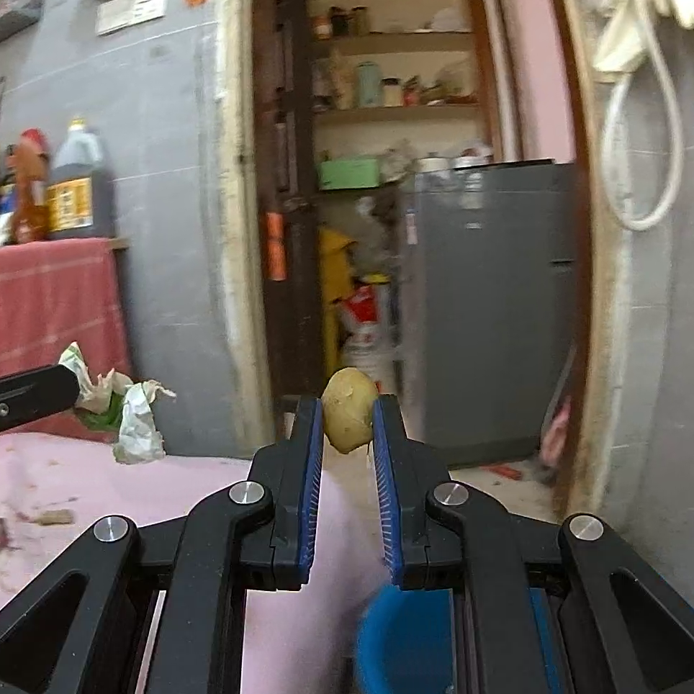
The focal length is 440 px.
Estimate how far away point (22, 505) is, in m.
0.305
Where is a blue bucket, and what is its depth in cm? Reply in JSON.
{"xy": [403, 670], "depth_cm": 30.6}
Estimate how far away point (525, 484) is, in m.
1.085
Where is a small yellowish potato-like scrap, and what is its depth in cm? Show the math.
Location: (347, 409)
Opposite edges: (342, 453), (354, 367)
Span in pixels = √((354 - 342)² + (453 - 367)²) = 87 px
True span ≈ 2.5 cm
Distance from the camera = focal length · true span / span in pixels = 440 · 2.5 / 87 = 12.6 cm
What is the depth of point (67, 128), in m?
0.787
